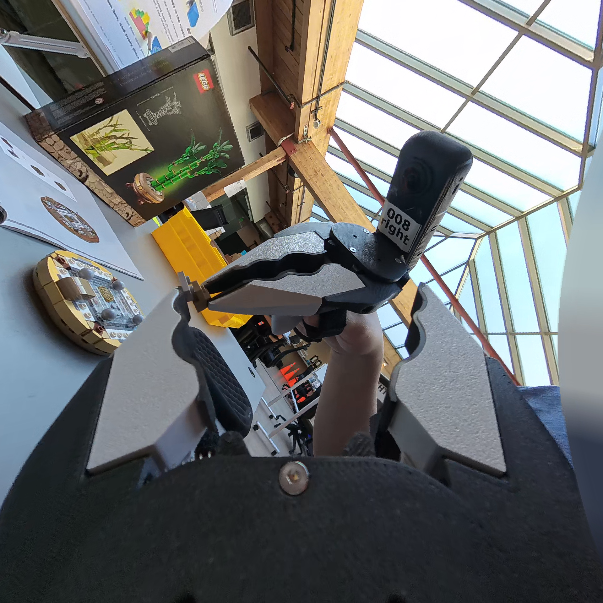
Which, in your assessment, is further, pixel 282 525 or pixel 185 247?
pixel 185 247

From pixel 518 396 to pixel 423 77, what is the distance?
17.530 feet

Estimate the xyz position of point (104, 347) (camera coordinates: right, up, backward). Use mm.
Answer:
(-150, -35, -192)

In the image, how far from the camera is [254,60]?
4.423 m

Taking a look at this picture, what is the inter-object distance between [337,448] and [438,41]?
517.5cm

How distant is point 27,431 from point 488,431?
0.194 metres

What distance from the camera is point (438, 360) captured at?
0.265ft

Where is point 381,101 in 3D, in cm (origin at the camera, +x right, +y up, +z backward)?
(142.5, 354.5, -449.3)

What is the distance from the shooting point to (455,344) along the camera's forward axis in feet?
0.284

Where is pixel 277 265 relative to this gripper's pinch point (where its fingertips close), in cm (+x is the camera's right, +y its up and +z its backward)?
(-1.6, 0.9, -1.5)

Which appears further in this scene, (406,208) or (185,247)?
(185,247)

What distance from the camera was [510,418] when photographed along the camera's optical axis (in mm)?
64

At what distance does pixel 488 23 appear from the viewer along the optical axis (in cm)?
305.6

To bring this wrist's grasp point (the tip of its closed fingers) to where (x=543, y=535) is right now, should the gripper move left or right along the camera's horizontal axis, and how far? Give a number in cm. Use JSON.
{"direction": "right", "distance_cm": 4.4}

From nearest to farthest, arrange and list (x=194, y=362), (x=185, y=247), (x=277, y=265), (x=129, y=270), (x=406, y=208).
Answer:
1. (x=194, y=362)
2. (x=277, y=265)
3. (x=406, y=208)
4. (x=129, y=270)
5. (x=185, y=247)

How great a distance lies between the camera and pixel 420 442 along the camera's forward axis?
0.204 feet

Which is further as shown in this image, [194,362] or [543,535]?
[194,362]

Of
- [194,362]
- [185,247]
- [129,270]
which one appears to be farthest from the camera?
[185,247]

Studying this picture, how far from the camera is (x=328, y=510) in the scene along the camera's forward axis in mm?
46

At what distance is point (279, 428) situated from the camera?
2845 mm

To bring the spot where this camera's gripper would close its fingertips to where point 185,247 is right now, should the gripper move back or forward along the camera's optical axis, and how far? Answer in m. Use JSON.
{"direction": "forward", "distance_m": 0.447}

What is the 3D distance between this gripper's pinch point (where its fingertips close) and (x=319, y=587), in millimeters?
128

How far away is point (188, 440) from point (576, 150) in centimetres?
589.6

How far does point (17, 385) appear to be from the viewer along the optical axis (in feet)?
0.436

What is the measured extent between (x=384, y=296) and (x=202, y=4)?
63.8 cm

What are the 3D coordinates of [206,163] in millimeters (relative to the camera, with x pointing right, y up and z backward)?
(-183, 265, -487)

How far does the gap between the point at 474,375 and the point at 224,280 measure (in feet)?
0.409
